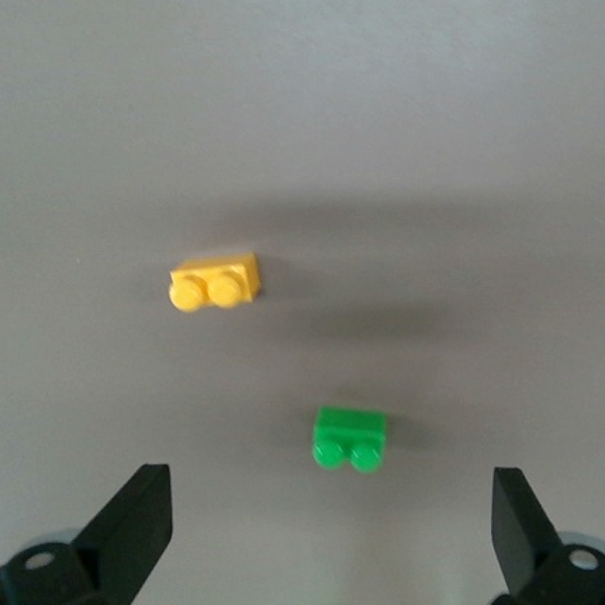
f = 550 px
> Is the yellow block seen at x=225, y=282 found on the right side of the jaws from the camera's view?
No.
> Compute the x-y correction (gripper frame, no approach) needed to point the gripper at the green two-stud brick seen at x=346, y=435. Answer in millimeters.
Left by 10mm, down by 110mm.
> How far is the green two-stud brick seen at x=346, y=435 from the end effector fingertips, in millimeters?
About 332mm.
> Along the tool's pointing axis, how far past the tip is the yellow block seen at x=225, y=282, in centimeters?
About 27.5cm.
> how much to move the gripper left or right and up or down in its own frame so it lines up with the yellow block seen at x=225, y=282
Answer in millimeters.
Left by 104mm, up by 31mm.
